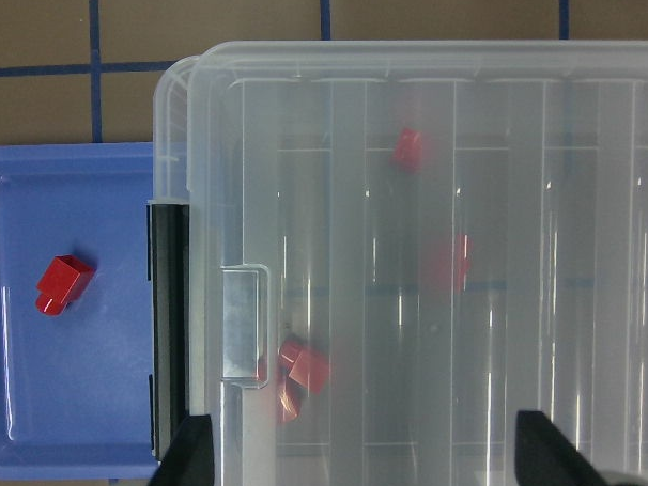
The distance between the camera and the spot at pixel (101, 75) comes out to 0.509 metres.
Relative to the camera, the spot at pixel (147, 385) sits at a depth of 0.509 metres.
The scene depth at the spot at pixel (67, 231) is 0.508 metres.
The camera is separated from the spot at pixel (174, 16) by 0.509 metres.
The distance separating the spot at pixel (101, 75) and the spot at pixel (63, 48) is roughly 0.048 metres.
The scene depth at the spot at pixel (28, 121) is 0.509 metres.
